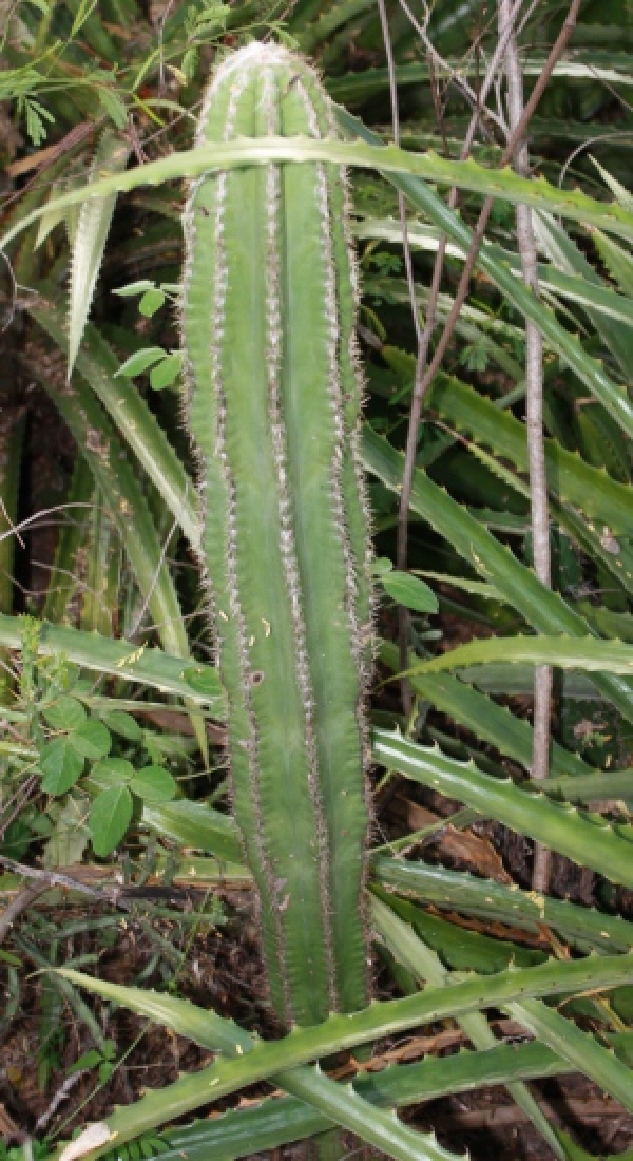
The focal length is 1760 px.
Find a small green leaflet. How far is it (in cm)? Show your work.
Location: (110, 820)
Opposite edges: (100, 858), (121, 786)
Apparent size = √((121 - 100)² + (858 - 786)²) = 75 px
Real size ≈ 4.6 cm
Distance = focal length × real size / apparent size = 1760 × 4.6 / 75 = 107.9 cm
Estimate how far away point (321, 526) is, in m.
0.93
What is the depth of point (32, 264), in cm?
146.6
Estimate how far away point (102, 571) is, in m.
1.41
